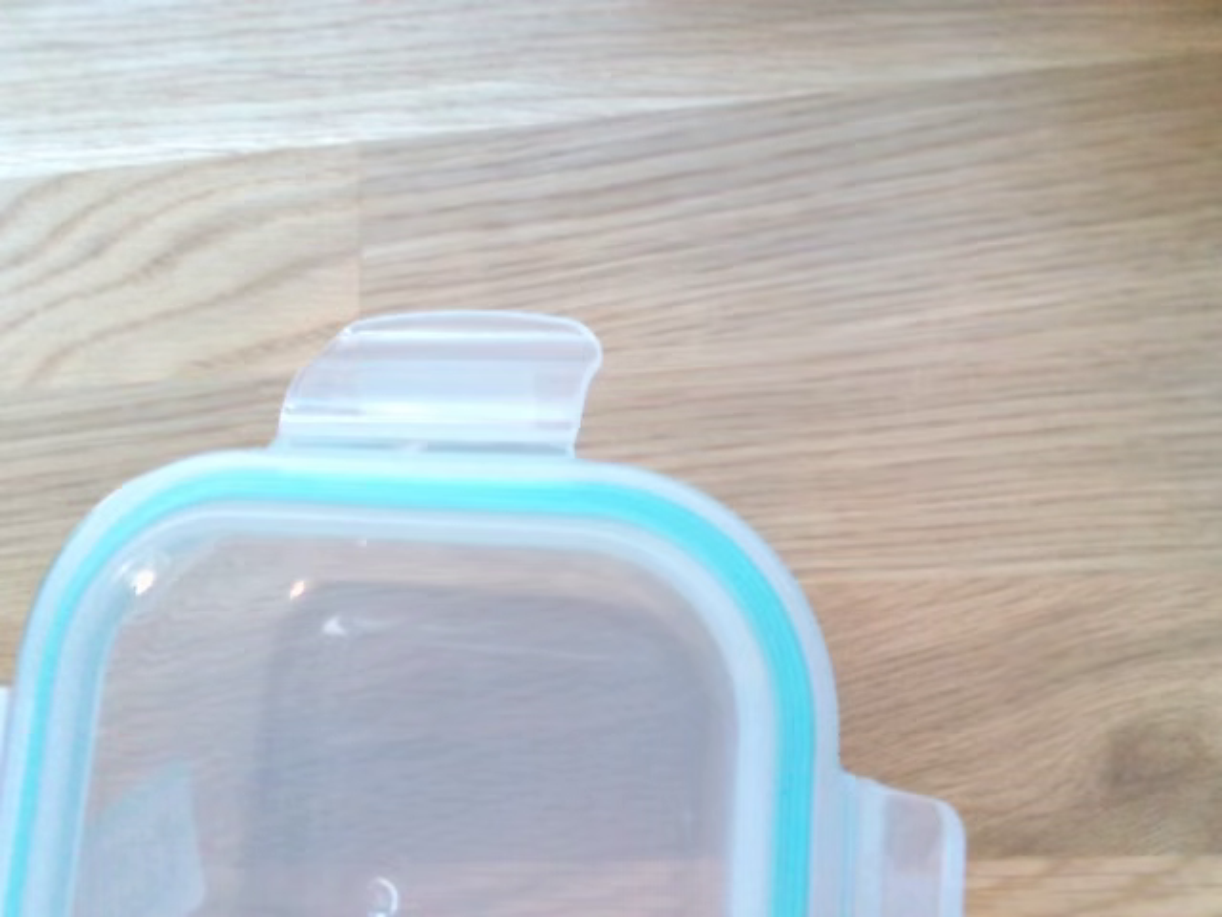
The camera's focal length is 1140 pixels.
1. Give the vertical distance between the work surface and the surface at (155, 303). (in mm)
roughly 0 millimetres
